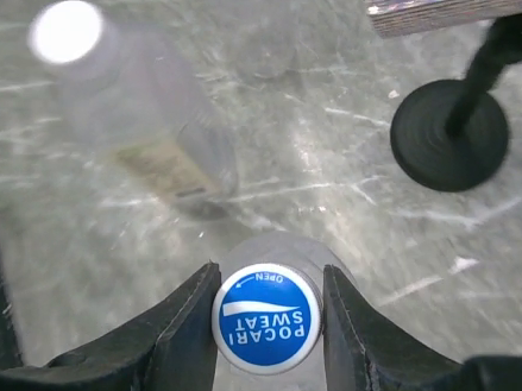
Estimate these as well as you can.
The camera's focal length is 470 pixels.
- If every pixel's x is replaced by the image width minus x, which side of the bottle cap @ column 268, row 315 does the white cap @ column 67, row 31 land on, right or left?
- Right
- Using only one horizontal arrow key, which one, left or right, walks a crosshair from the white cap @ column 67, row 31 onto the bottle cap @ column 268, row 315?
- Right
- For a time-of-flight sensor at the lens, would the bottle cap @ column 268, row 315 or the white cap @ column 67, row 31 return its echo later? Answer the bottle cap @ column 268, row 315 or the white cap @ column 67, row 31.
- The white cap
